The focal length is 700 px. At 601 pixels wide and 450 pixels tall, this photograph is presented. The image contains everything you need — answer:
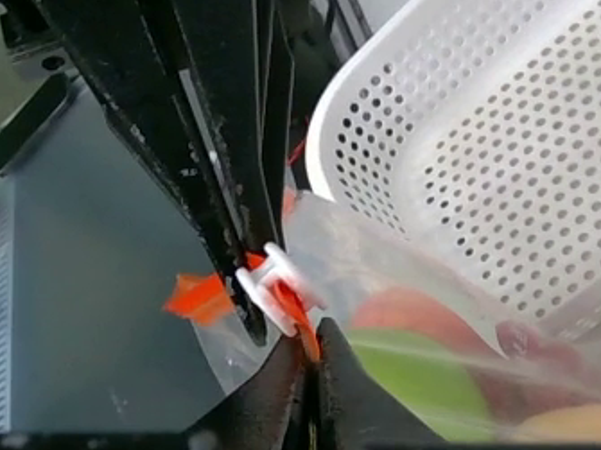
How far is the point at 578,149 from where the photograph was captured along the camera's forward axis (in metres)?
0.452

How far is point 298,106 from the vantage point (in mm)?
597

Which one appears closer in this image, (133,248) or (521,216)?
(521,216)

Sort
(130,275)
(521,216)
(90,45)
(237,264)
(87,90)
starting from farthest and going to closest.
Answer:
1. (87,90)
2. (130,275)
3. (521,216)
4. (237,264)
5. (90,45)

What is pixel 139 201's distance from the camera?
75.1 cm

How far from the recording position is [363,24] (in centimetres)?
65.7

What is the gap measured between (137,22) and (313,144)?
0.345 m

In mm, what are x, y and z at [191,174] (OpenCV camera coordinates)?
(-24, -11, 156)

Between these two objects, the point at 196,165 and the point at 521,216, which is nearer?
the point at 196,165

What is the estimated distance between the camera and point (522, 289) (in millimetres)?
428

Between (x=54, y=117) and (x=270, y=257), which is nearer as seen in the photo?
(x=270, y=257)

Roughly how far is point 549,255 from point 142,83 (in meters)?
0.344

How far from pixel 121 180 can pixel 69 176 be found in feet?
0.385

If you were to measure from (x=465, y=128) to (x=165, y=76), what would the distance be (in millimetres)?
401

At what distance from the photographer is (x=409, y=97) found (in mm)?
517

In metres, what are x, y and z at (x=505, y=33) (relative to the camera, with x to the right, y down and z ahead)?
(0.148, -0.139, 0.507)

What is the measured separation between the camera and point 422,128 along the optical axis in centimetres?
53.0

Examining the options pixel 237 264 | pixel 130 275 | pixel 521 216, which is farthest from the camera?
pixel 130 275

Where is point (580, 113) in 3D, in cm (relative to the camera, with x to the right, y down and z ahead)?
(18.6, -7.4, 46.2)

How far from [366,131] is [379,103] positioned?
2.3cm

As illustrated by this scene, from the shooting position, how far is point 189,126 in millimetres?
152

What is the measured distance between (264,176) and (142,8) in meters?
0.048

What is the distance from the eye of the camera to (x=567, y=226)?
43.2 cm
